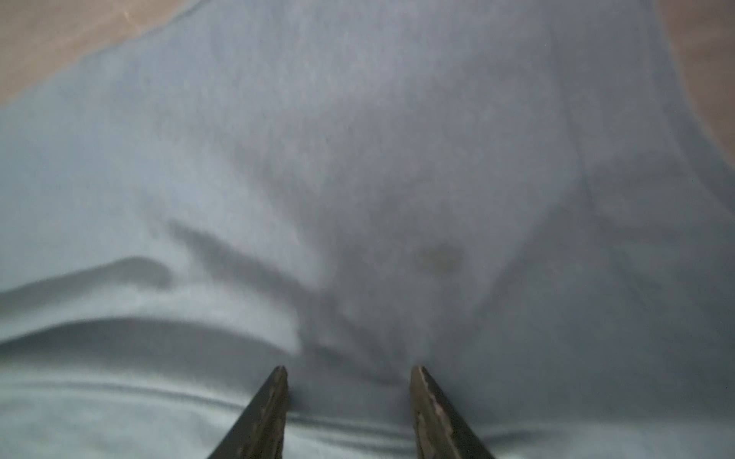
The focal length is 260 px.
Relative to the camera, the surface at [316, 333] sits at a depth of 10.2 cm.
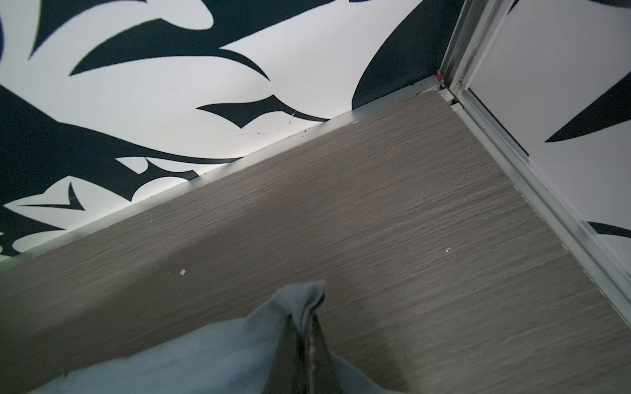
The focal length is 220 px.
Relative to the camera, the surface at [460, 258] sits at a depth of 22.3 cm.
